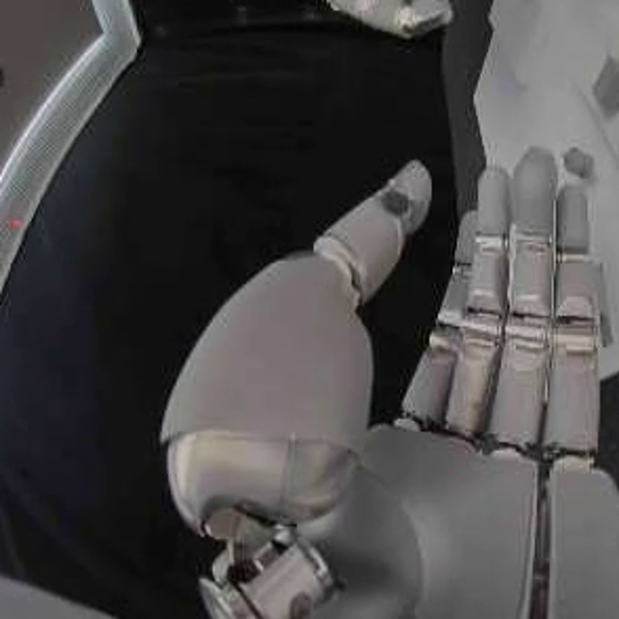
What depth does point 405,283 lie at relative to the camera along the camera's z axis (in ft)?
2.34

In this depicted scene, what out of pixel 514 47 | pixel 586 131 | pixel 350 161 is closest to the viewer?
pixel 586 131

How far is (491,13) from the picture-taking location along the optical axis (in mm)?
241

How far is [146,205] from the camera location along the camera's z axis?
38.20 inches

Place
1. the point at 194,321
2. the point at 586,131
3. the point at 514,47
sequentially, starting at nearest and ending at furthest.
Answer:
the point at 586,131 < the point at 514,47 < the point at 194,321

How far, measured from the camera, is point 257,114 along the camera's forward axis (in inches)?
40.44

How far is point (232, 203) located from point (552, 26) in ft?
2.99

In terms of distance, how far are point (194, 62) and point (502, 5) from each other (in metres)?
1.47

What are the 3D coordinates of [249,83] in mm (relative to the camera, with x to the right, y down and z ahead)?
(-299, -762, 1096)

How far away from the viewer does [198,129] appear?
104.7cm

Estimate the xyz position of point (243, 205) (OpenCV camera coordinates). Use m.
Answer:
(-0.221, -0.262, 0.909)

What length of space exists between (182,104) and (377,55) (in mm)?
905

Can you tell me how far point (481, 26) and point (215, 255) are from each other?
0.81 m

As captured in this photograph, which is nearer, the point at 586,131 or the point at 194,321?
the point at 586,131

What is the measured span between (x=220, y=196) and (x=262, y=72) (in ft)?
1.85

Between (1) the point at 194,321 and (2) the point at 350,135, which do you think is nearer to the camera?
(1) the point at 194,321

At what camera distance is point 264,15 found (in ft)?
3.80

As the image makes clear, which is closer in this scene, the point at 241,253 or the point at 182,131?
the point at 241,253

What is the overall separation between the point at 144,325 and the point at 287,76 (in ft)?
3.12

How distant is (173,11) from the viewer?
1.18 meters

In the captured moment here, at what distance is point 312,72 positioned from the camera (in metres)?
1.07

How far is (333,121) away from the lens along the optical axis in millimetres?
975

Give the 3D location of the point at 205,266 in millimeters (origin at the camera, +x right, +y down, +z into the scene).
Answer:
(-315, -96, 848)
